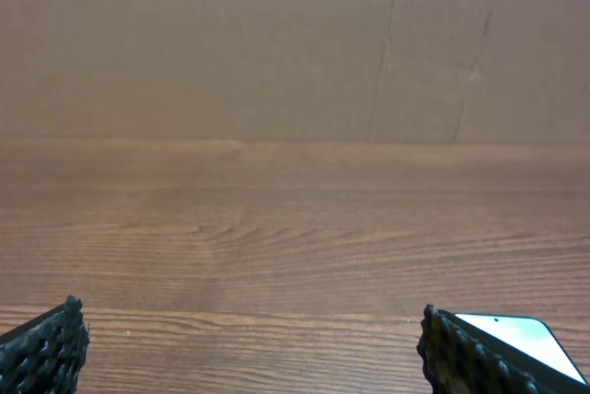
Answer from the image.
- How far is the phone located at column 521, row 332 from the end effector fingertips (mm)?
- Something like 284 mm.
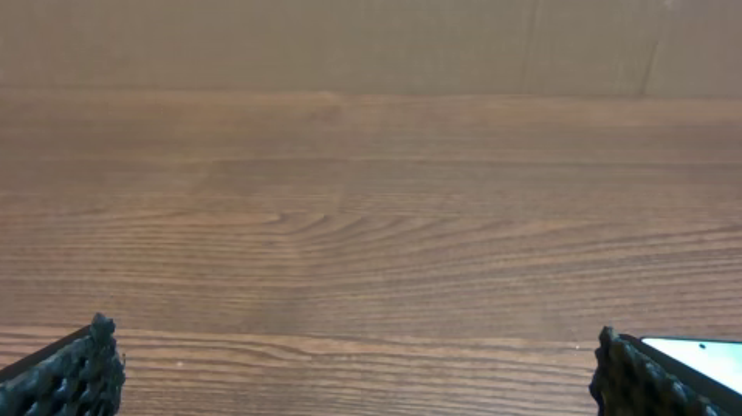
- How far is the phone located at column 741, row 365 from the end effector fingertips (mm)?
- Something like 284 mm.
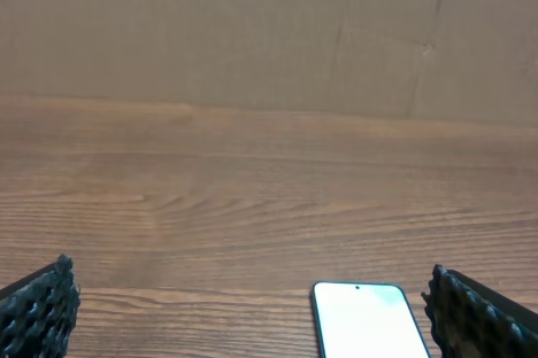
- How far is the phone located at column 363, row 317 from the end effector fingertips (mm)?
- Something like 226 mm.
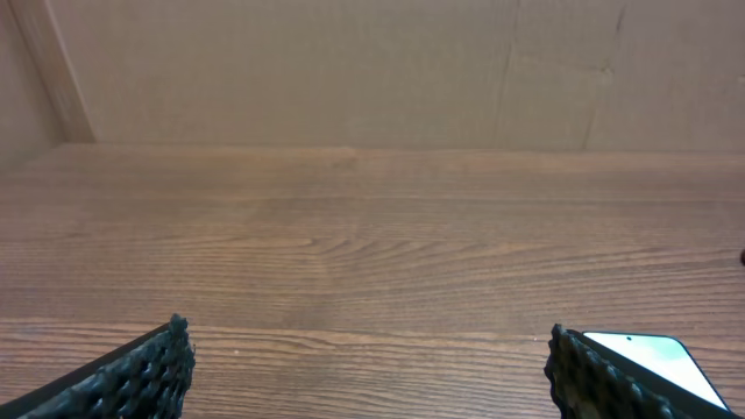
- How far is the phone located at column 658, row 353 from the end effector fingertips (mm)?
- Something like 284 mm.
